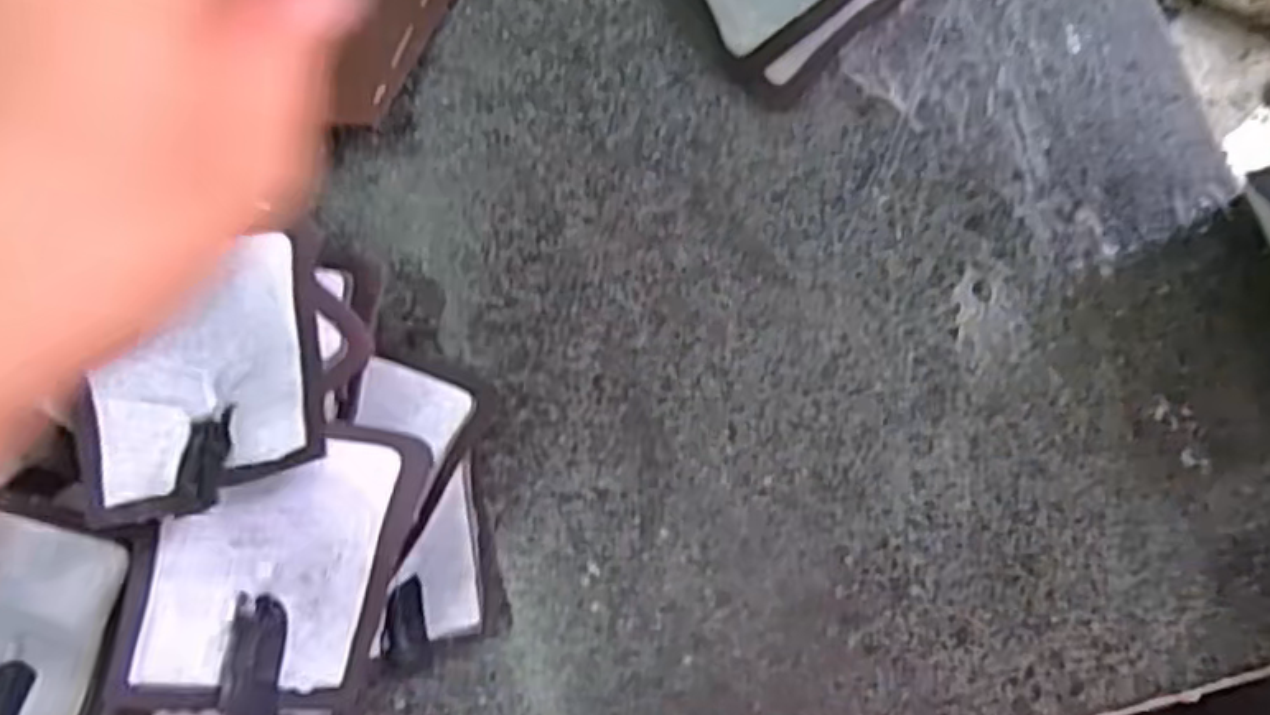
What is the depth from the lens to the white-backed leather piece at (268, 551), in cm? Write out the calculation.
Edge pixels: (109, 714), (425, 448)
True size across the view ≈ 11.8 cm
Apparent size = √((425 - 109)² + (714 - 448)²) = 413 px
Focal length ≈ 980 px
Depth = focal length · true size / apparent size = 980 · 11.8 / 413 = 28.0 cm
